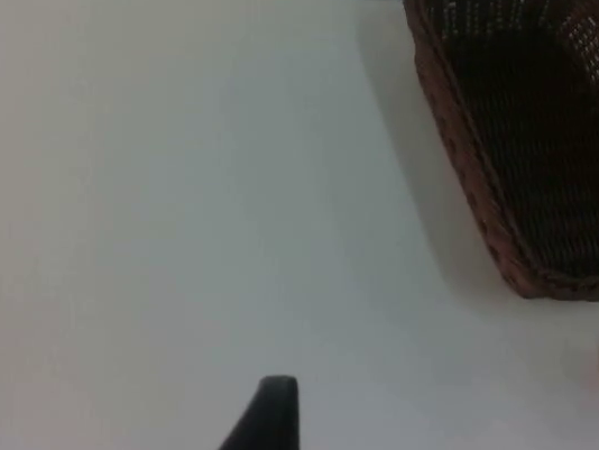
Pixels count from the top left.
The camera's distance to the surface at (113, 281) comes out to 0.459m.
A straight line from the surface at (351, 275) to the surface at (237, 125) would be 0.153m long.
The surface at (158, 339) appears at a camera distance of 0.442m.
Between the surface at (351, 275) and the surface at (368, 104), the lens is nearest to the surface at (351, 275).
